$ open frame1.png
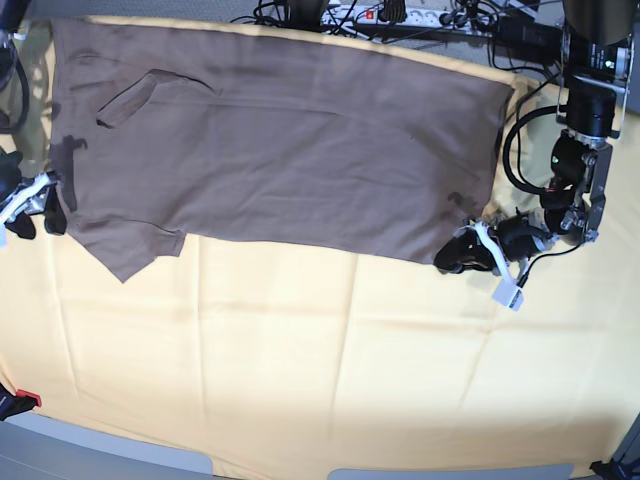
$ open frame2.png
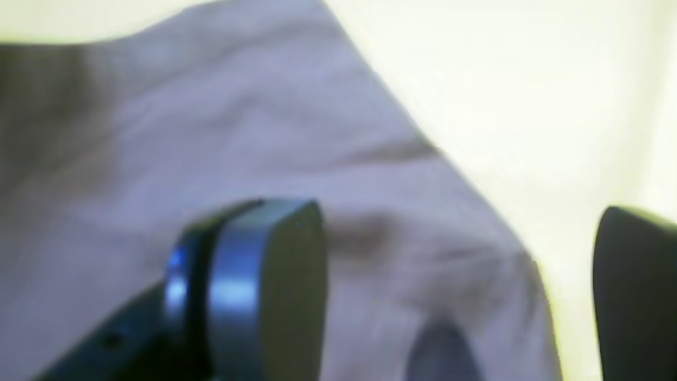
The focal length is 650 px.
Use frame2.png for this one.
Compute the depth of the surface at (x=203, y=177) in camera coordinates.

228 millimetres.

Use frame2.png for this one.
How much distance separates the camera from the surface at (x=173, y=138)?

236 millimetres.

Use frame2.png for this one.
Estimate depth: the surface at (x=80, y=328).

216 millimetres.

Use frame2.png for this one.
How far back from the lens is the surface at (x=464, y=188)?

211 millimetres.

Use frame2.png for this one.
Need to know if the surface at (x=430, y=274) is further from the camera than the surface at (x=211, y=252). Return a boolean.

True

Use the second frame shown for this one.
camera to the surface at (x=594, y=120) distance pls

213 millimetres.

